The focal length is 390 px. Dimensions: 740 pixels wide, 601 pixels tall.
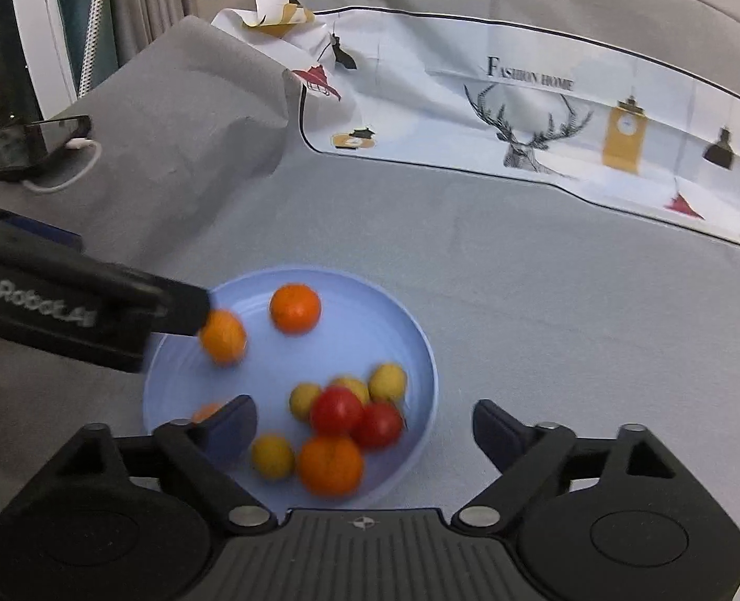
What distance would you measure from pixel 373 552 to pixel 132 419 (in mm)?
258

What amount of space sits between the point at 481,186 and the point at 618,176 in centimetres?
22.3

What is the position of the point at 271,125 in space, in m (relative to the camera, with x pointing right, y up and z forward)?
(-0.108, 0.193, 0.392)

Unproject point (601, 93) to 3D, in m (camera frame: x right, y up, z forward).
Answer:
(0.321, 0.290, 0.419)

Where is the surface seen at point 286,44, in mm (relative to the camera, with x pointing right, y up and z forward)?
(-107, 334, 424)

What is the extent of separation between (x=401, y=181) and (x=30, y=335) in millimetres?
418

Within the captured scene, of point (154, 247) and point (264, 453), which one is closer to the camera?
point (264, 453)

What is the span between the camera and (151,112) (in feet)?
0.939

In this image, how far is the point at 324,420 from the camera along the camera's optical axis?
0.688ft

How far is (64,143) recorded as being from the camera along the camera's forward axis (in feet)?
0.674

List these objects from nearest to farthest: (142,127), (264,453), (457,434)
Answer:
1. (264,453)
2. (457,434)
3. (142,127)

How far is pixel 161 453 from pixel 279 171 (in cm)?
42.3

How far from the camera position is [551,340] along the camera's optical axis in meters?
0.292

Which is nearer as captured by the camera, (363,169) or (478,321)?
(478,321)

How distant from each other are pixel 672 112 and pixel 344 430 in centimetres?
58.3

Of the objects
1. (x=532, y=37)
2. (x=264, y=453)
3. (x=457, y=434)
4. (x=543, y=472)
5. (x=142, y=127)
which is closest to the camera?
(x=543, y=472)

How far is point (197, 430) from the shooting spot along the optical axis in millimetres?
92

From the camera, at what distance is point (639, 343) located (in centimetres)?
28.4

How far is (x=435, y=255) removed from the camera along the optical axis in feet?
1.179

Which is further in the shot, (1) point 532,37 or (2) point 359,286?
(1) point 532,37

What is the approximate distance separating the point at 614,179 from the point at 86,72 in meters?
0.871

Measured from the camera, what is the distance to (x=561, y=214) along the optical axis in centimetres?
40.1

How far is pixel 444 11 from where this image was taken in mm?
427
